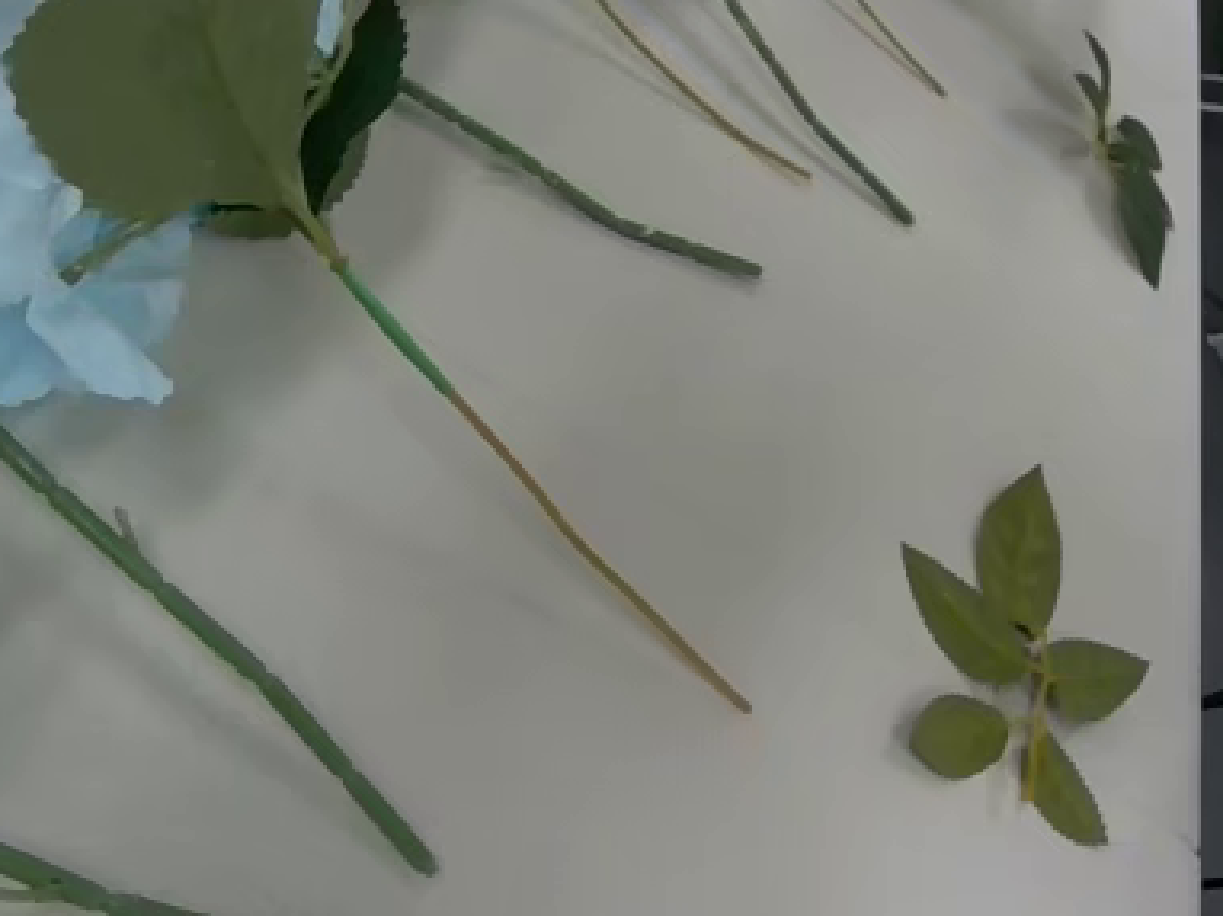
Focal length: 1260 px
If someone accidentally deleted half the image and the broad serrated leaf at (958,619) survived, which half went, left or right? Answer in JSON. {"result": "left"}
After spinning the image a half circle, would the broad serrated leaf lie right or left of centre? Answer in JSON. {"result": "left"}
